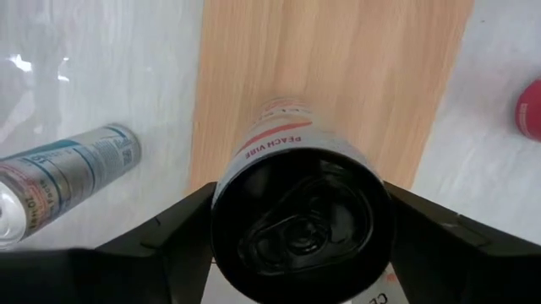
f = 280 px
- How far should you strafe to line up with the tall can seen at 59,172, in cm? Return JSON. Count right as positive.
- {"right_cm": -15.8}
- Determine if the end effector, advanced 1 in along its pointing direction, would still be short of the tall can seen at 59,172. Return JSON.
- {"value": true}
